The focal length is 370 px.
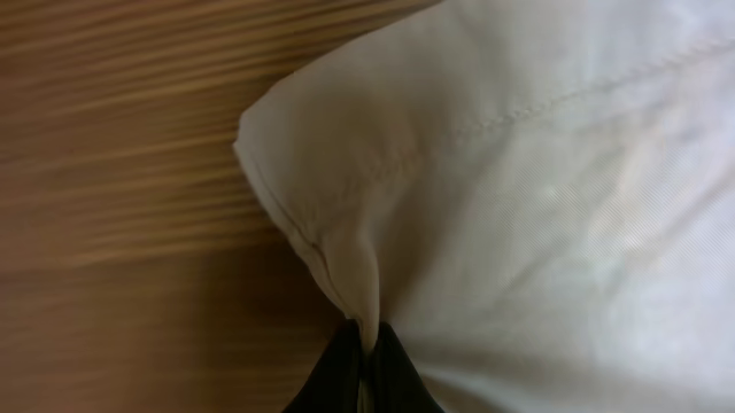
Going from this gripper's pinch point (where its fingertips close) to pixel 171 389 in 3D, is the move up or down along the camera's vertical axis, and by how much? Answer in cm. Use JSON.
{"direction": "down", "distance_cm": 2.1}

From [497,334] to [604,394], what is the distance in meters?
0.033

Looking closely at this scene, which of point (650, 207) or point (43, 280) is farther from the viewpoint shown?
point (43, 280)

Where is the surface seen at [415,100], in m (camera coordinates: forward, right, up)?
(0.091, 0.011, 0.026)

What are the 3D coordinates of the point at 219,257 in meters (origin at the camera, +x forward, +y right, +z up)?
(0.102, -0.041, -0.014)

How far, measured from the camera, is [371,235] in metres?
0.096

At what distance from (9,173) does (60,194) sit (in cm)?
1.7

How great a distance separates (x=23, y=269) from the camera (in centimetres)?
11.2

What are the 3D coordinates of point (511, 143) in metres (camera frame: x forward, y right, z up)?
(0.090, 0.034, 0.015)

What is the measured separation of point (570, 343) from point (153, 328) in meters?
0.116

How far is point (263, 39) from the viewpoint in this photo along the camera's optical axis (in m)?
0.090

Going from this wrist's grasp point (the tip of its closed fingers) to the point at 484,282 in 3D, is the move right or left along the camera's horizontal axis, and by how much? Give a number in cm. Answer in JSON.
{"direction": "right", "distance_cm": 3.0}

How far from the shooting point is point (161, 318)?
10.8 cm

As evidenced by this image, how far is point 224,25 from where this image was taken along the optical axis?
0.301 ft

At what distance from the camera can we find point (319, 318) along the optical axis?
0.329 ft

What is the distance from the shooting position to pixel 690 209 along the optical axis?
8.7cm

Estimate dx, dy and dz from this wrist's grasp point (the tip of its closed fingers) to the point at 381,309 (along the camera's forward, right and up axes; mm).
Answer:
(2, 4, 7)

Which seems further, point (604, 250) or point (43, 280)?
point (43, 280)

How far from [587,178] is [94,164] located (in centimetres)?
13.0

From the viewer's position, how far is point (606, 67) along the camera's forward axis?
85 millimetres

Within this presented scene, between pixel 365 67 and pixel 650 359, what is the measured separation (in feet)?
0.334

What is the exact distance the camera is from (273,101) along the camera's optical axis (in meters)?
0.095

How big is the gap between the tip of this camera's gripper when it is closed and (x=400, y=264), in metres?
0.021
